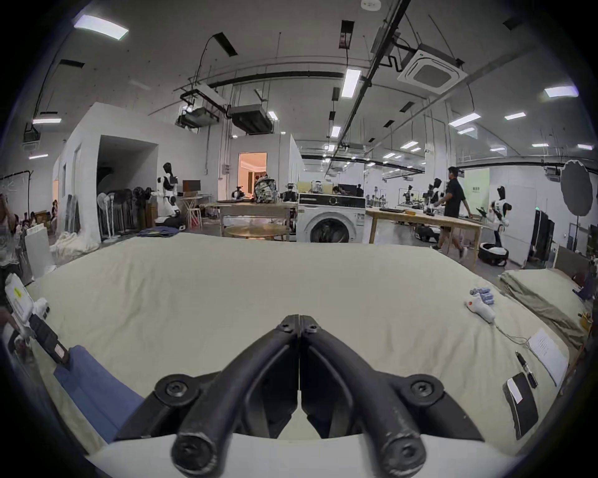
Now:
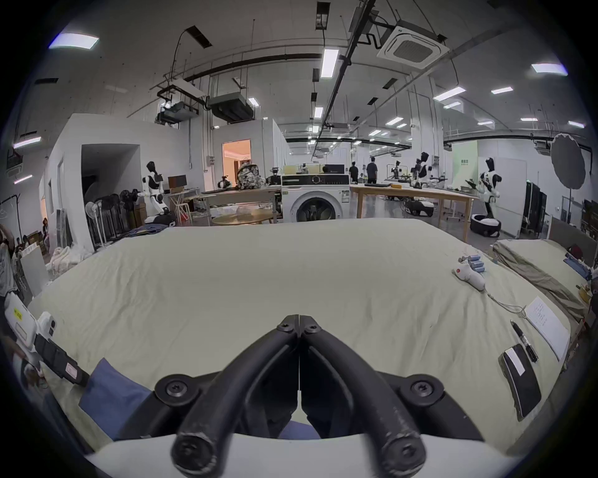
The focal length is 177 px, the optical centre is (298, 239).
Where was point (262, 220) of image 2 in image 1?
[275, 235]
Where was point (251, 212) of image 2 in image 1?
[263, 225]
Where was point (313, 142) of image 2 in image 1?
[327, 160]
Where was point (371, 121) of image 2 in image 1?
[386, 143]
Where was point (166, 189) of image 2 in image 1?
[179, 192]
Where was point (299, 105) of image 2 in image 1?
[317, 122]
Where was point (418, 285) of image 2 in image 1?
[434, 316]
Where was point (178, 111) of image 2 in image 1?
[199, 116]
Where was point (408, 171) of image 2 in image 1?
[419, 195]
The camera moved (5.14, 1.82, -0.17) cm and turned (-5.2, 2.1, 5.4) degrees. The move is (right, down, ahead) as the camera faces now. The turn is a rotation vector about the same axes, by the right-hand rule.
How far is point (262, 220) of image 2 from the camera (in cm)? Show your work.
Same point in image 1: (275, 235)
Lens distortion: small
With the camera's turn undone = (275, 235) rotated by (5.2, -2.1, -5.4) degrees = (267, 221)
Shift in x = 267 - 262 = 5 px, too small to triangulate
Depth by eye ≈ 173.3 cm
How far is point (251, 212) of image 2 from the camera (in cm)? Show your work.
Same point in image 1: (263, 225)
Lens distortion: small
With the camera's turn undone = (263, 225) rotated by (5.2, -2.1, -5.4) degrees = (254, 212)
Shift in x = 254 - 251 = 3 px, too small to triangulate
Depth by eye ≈ 211.1 cm
